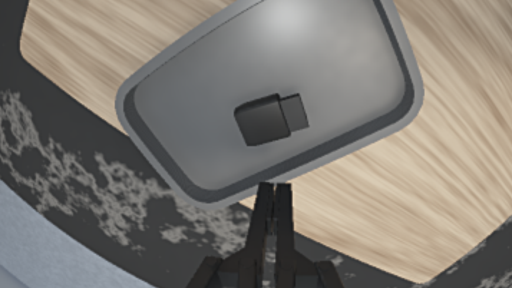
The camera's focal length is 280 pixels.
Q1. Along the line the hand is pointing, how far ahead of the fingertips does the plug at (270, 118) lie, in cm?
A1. 2.9 cm

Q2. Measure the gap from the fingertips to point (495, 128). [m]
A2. 0.181 m

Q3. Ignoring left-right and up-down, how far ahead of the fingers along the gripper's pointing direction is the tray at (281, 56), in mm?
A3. 43 mm

